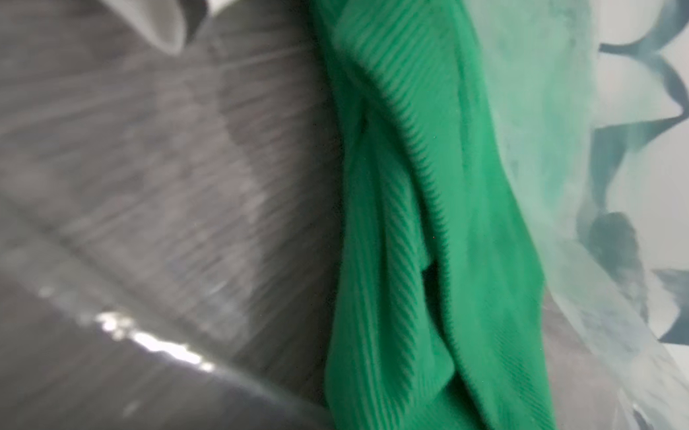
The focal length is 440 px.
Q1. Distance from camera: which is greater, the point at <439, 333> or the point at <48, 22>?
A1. The point at <439, 333>

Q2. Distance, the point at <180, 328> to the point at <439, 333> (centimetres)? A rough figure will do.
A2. 6 centimetres

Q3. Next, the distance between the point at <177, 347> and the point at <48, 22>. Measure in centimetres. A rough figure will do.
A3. 5 centimetres

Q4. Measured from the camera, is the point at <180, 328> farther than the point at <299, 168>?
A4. No

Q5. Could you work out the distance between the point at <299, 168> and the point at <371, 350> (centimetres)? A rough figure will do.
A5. 4 centimetres

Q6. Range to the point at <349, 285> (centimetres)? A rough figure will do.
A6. 9 centimetres

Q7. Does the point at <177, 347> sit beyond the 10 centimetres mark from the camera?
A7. No

